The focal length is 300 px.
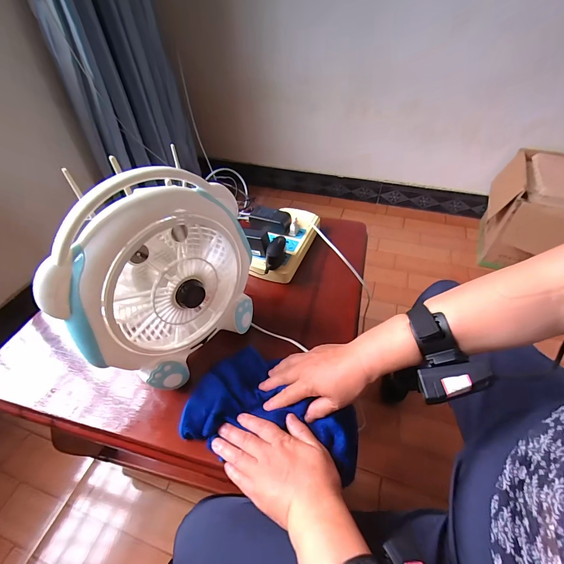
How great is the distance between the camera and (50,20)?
2.895ft

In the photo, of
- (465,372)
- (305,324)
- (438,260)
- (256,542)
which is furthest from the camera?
(438,260)

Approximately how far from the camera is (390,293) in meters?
1.204

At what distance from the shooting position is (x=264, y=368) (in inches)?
17.83

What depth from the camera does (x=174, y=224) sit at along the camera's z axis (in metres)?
0.341

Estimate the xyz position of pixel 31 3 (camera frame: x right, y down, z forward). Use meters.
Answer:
(-0.709, -0.789, 0.852)

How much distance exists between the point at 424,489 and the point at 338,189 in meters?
1.428

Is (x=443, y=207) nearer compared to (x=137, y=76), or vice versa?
(x=137, y=76)

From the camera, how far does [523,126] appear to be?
1217 mm

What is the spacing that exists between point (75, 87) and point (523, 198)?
1590mm

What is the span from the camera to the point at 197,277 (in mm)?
384

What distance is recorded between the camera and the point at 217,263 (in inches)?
16.45

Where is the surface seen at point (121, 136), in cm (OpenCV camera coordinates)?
(-61.7, -55.9, 115.4)

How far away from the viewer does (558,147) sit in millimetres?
1216

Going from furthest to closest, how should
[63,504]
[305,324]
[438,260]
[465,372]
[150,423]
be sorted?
[438,260], [63,504], [305,324], [150,423], [465,372]

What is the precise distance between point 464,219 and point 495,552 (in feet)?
5.227

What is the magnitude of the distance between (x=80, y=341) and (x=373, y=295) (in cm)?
104.9

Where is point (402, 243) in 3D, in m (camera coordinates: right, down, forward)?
(0.569, -0.183, 1.424)

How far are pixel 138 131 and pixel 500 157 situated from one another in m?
1.548

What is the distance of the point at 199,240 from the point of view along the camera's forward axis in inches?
14.94

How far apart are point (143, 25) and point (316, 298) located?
1255mm

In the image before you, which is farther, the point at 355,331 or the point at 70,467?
the point at 70,467
